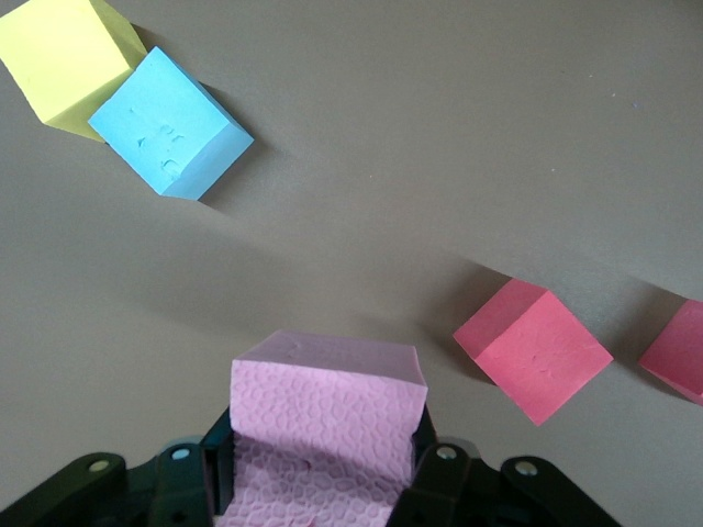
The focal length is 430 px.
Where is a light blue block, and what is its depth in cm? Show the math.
Location: (159, 121)
Edge pixels: (132, 167), (207, 93)
Size in the image = √((207 - 132)² + (167 - 93)²) = 105 px
Physical size ≈ 6.2 cm
Distance = focal length × physical size / size in the image = 430 × 6.2 / 105 = 25.4 cm
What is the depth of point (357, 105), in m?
0.299
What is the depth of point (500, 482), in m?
0.098
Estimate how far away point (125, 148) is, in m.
0.248
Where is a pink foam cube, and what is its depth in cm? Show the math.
Location: (325, 408)
Edge pixels: (233, 427), (411, 442)
Size in the image = √((411 - 233)² + (442 - 427)²) = 179 px
Physical size ≈ 5.2 cm
Distance = focal length × physical size / size in the image = 430 × 5.2 / 179 = 12.5 cm
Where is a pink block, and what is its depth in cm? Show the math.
Location: (523, 337)
Edge pixels: (489, 301), (574, 391)
Size in the image = √((574 - 489)² + (391 - 301)²) = 124 px
Physical size ≈ 7.8 cm
Distance = focal length × physical size / size in the image = 430 × 7.8 / 124 = 27.0 cm
